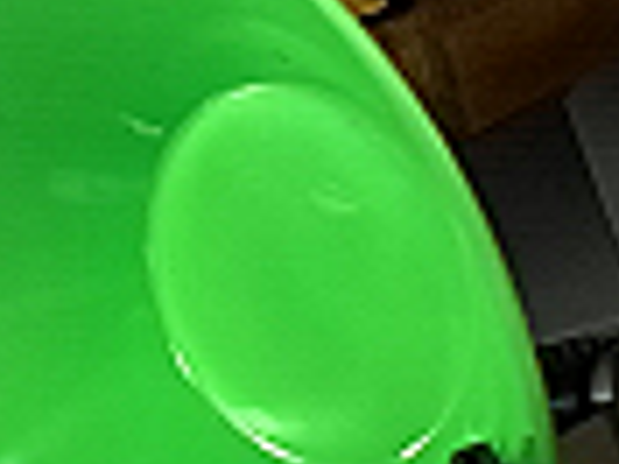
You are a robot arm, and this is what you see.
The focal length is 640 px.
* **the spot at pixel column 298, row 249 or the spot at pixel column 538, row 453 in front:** The spot at pixel column 538, row 453.
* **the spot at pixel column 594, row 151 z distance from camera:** 53.2 cm.
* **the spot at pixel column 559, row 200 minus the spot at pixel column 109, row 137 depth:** 39.8 cm.
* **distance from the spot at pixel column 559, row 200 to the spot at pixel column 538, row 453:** 52.8 cm.
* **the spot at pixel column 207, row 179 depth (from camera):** 18.6 cm.
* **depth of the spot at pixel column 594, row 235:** 56.0 cm.
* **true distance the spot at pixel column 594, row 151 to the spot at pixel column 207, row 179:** 44.9 cm.
